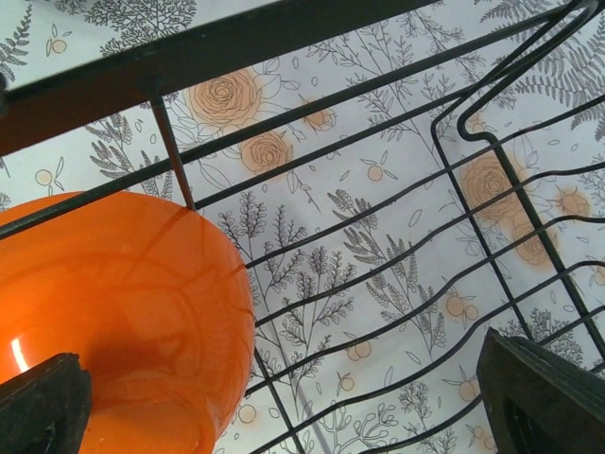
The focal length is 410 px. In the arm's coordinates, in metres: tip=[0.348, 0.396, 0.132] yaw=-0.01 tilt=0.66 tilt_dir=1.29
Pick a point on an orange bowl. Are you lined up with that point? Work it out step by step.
Orange bowl: at (114, 286)
Where the gripper would land if lowered straight down: (255, 353)
Offset right in the picture ≈ -0.043 m
Offset up in the picture ≈ 0.022 m
Picture right, in the arm's axes = (cos(yaw), sin(yaw)) = (cos(-0.01), sin(-0.01)) = (1.000, -0.010)
Picture up, in the arm's axes = (-sin(yaw), cos(yaw)) = (0.010, 1.000)
Move = offset right × picture right + offset up × picture up = -0.043 × (1.000, -0.010) + 0.022 × (0.010, 1.000) = (-0.043, 0.022) m
Goal = tip + move = (0.348, 0.396) + (-0.043, 0.022) = (0.305, 0.418) m
Length of the move = √((-0.043)² + 0.022²) = 0.048 m
Lined up (within 0.02 m)? 0.048 ≥ 0.02, so no
